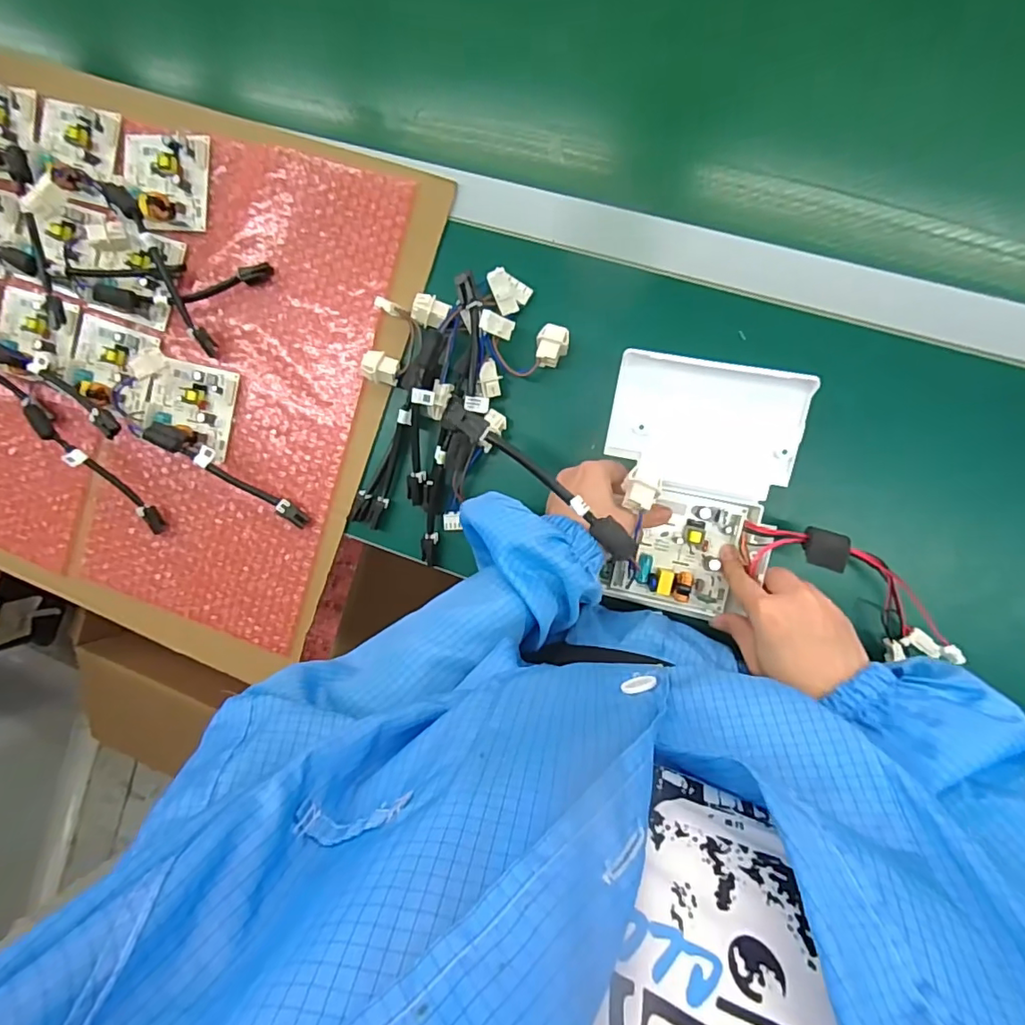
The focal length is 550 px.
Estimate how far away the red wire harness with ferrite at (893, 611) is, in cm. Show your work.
Opposite edges: (746, 522), (966, 663)
Actual size: about 19.2 cm
Size in pixels = sqrt((966 - 746)^2 + (663 - 522)^2) = 261 px
Distance = focal length * actual size / size in pixels = 550 * 19.2 / 261 = 40.5 cm
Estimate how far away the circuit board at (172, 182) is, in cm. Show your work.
Opposite edges: (166, 134), (166, 230)
Actual size: about 9.0 cm
Size in pixels = 230 - 134 = 96 px
Distance = focal length * actual size / size in pixels = 550 * 9.0 / 96 = 51.6 cm
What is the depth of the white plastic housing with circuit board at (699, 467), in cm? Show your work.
Opposite edges: (721, 362), (673, 612)
Actual size: about 18.9 cm
Size in pixels = sqrt((721 - 673)^2 + (612 - 362)^2) = 255 px
Distance = focal length * actual size / size in pixels = 550 * 18.9 / 255 = 40.8 cm
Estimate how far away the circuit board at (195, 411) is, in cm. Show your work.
Opposite edges: (236, 372), (218, 462)
Actual size: about 8.5 cm
Size in pixels = sqrt((236 - 218)^2 + (462 - 372)^2) = 92 px
Distance = focal length * actual size / size in pixels = 550 * 8.5 / 92 = 50.8 cm
